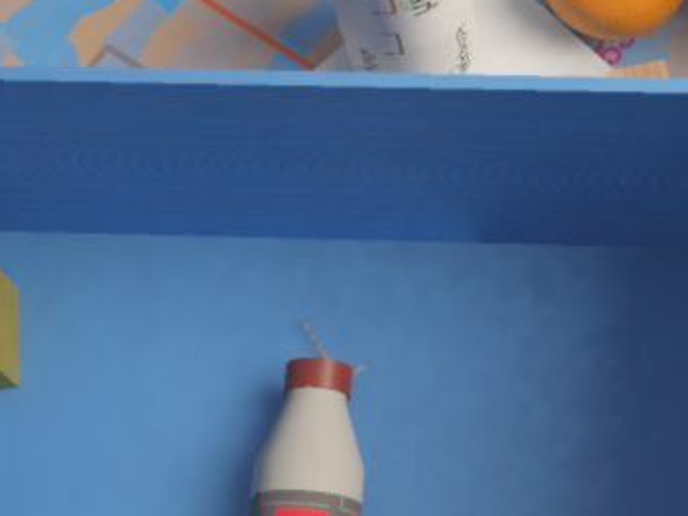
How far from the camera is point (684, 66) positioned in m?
0.86

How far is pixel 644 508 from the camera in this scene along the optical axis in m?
0.78

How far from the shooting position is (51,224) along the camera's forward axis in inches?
33.98

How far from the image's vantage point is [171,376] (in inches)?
33.03

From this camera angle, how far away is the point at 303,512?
2.488 ft

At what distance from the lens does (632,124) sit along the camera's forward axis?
0.70 metres

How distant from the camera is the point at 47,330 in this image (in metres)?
0.86

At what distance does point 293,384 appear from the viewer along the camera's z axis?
0.79 m
